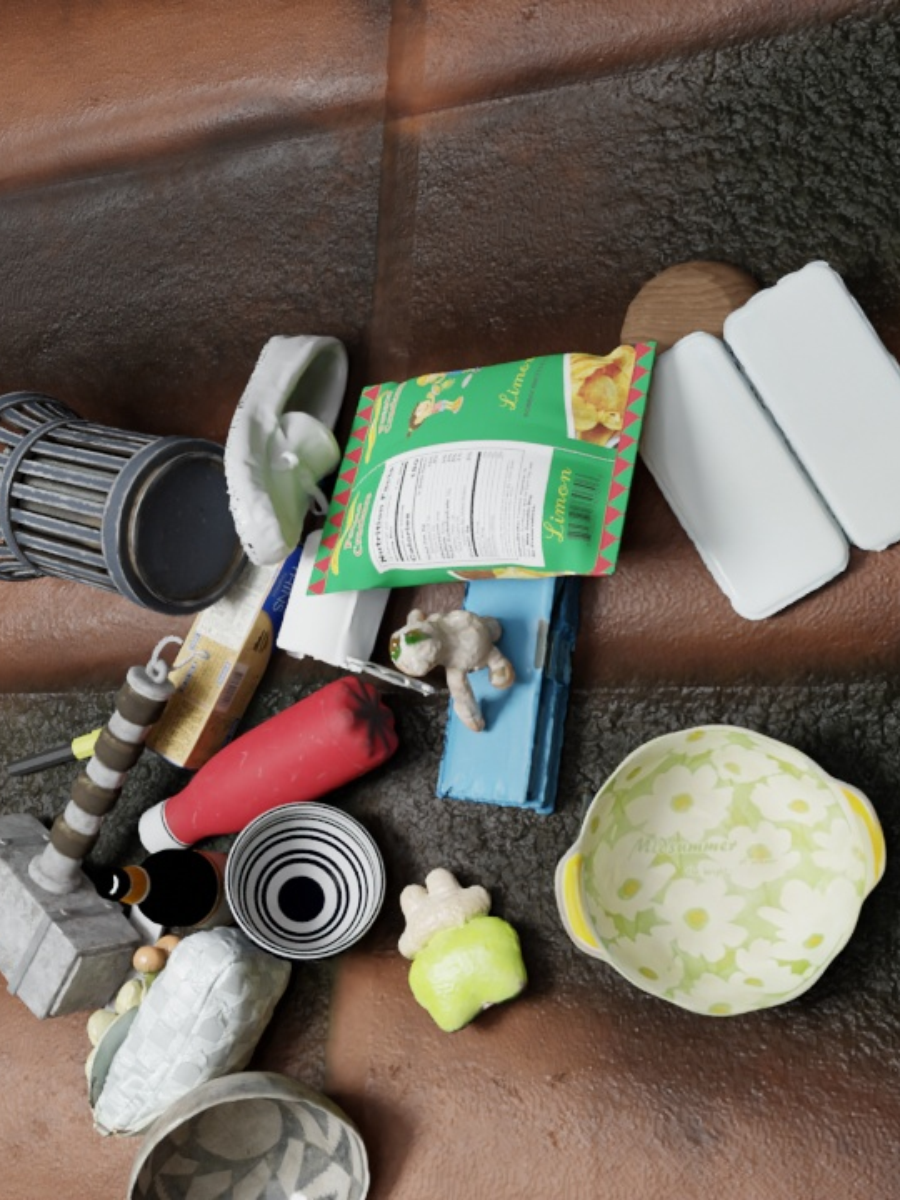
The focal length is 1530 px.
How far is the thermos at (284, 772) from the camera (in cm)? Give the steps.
Edge pixels: (139, 838), (391, 709)
Real size across the view ≈ 22.5 cm
Apparent size = √((391 - 139)² + (838 - 709)²) = 283 px
Depth = focal length · real size / apparent size = 1530 · 22.5 / 283 = 121.6 cm
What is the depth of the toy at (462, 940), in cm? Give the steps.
Edge pixels: (429, 871), (506, 1002)
Real size across the view ≈ 11.2 cm
Apparent size = √((506 - 429)² + (1002 - 871)²) = 152 px
Depth = focal length · real size / apparent size = 1530 · 11.2 / 152 = 112.7 cm
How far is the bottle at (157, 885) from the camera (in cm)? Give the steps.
Edge pixels: (88, 873), (225, 858)
Real size across the view ≈ 10.5 cm
Apparent size = √((225 - 88)² + (873 - 858)²) = 138 px
Depth = focal length · real size / apparent size = 1530 · 10.5 / 138 = 116.4 cm
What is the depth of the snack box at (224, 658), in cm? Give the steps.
Edge pixels: (297, 546), (185, 769)
Real size across the view ≈ 20.6 cm
Apparent size = √((297 - 185)² + (769 - 546)²) = 250 px
Depth = focal length · real size / apparent size = 1530 · 20.6 / 250 = 126.1 cm
